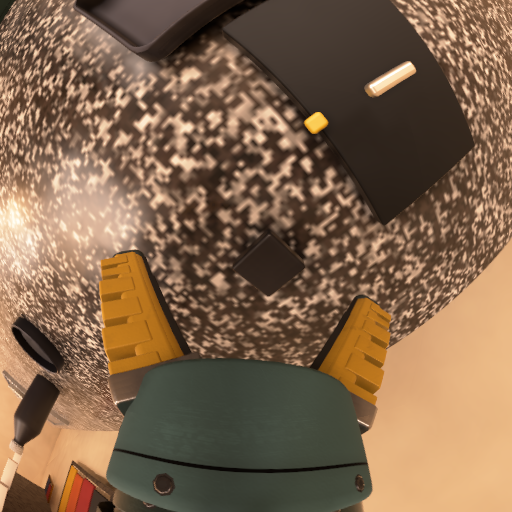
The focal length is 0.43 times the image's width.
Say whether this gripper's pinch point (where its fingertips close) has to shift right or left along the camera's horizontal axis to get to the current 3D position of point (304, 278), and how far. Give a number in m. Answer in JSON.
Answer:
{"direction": "right", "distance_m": 0.036}

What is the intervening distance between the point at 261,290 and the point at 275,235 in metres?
0.04

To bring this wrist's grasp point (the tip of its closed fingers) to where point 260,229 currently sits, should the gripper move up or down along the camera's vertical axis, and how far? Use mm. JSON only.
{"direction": "up", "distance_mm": 38}

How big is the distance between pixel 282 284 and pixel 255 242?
0.102 feet

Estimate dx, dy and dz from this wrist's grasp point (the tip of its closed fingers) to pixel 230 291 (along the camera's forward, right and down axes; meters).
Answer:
(0.032, -0.014, 0.002)

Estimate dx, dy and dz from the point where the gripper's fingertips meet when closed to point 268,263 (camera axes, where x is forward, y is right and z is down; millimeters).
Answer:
(10, 11, -18)

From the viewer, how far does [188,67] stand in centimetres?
8.3

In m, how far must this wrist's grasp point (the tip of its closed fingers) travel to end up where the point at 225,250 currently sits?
0.03

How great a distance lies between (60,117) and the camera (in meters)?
0.09

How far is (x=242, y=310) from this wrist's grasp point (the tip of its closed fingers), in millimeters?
43

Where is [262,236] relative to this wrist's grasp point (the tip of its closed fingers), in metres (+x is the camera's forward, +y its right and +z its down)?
(0.006, 0.007, -0.033)

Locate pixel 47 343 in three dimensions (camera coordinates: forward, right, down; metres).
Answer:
(0.195, -0.298, 0.125)

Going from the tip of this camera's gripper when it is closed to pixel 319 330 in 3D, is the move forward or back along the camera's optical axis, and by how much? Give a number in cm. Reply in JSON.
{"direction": "forward", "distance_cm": 5.0}

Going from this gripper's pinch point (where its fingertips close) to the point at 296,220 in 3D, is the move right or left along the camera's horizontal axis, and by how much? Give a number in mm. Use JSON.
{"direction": "right", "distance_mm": 27}

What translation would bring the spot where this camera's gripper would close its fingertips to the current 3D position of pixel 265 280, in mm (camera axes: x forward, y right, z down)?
(15, 9, -8)

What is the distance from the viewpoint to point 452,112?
7.5 centimetres

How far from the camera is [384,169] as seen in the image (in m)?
0.10

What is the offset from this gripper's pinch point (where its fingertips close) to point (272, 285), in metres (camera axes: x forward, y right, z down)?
(0.017, 0.014, -0.005)

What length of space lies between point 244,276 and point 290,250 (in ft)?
0.10

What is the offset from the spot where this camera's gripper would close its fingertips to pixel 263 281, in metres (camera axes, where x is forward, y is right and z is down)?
(0.015, 0.008, -0.007)
